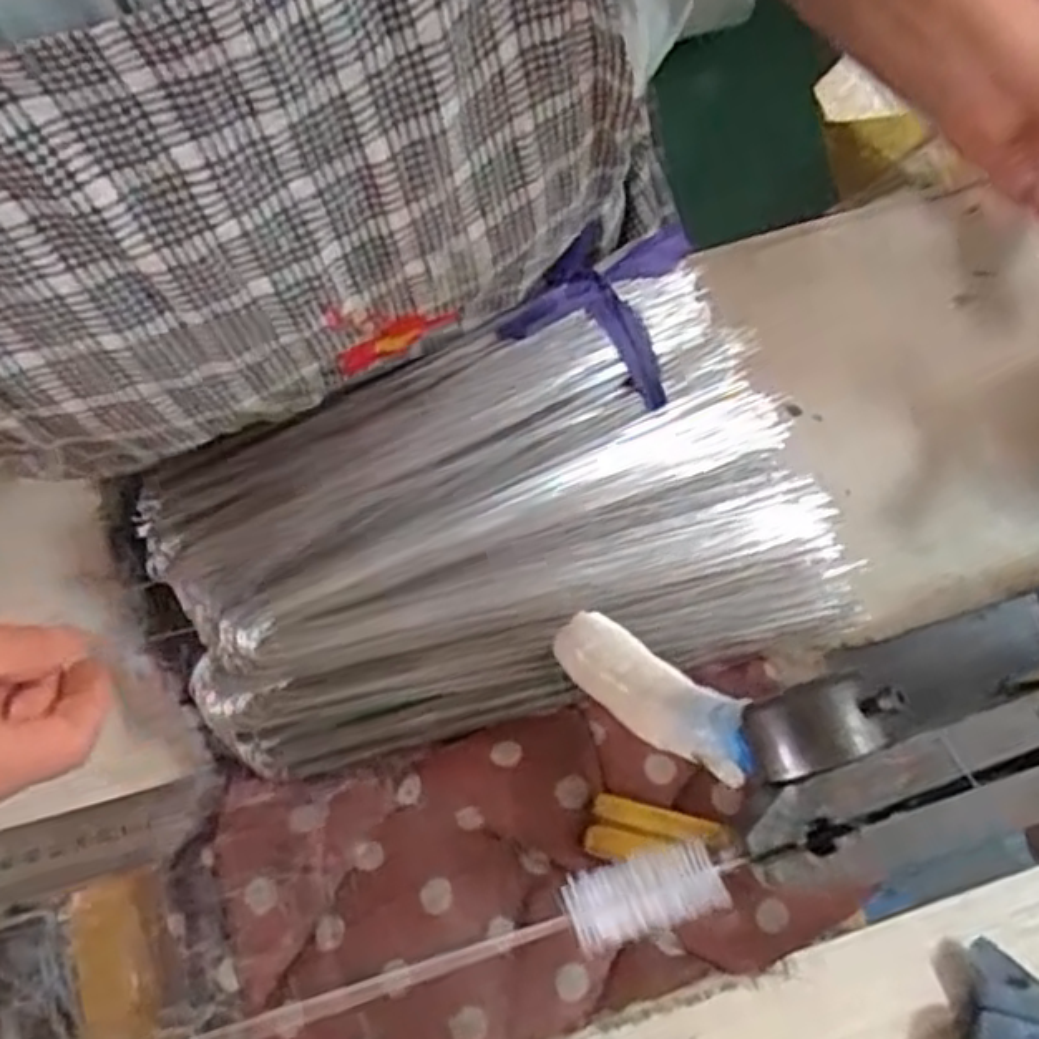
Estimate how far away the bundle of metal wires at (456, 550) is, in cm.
45.1
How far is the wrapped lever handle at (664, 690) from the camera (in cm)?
36.3
